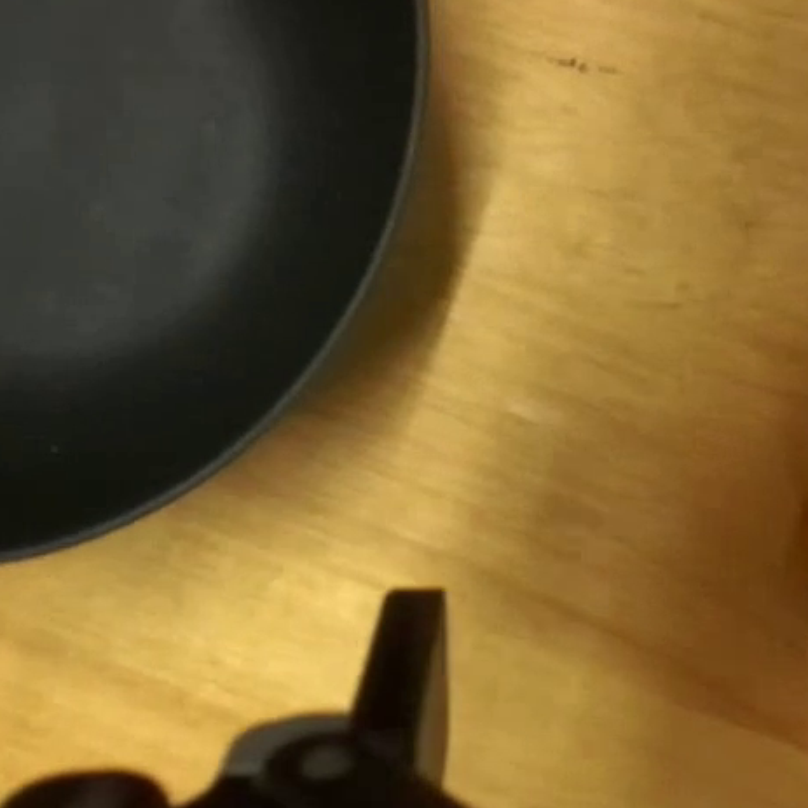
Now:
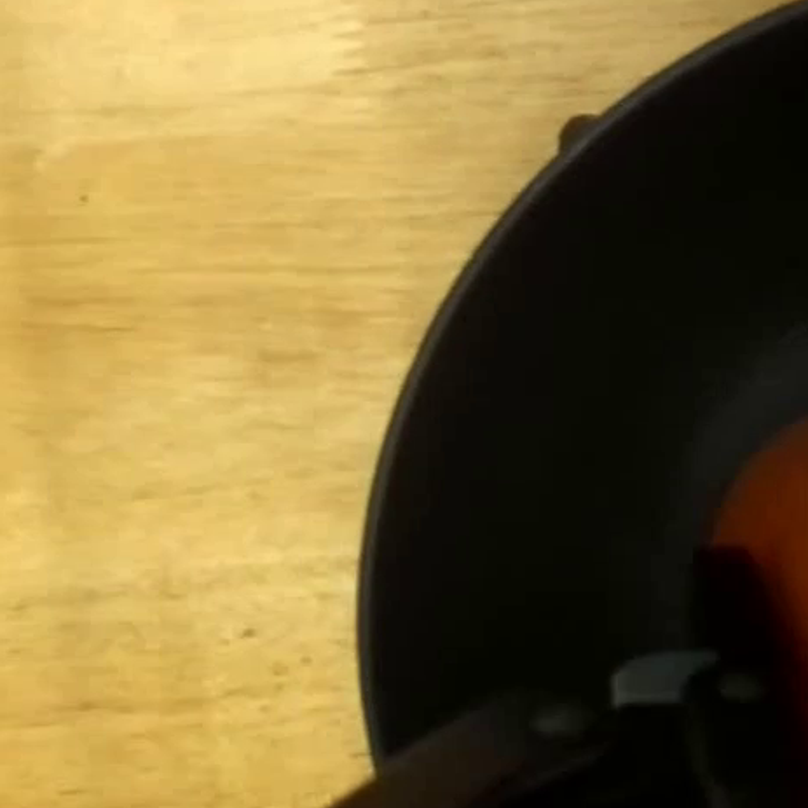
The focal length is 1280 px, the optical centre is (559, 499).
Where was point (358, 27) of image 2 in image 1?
out of view
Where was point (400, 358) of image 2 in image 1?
out of view
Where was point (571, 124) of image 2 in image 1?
out of view
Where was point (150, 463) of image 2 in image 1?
out of view
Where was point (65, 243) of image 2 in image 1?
out of view
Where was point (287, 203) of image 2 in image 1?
out of view
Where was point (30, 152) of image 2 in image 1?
out of view
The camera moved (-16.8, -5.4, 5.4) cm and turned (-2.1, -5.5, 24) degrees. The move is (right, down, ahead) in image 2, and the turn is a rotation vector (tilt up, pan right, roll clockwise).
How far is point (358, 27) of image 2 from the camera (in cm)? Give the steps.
In image 1: out of view, so can't triangulate
Depth by eye ≈ 22.8 cm
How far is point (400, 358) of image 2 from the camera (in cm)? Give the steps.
In image 1: out of view, so can't triangulate
Depth by eye ≈ 23.5 cm
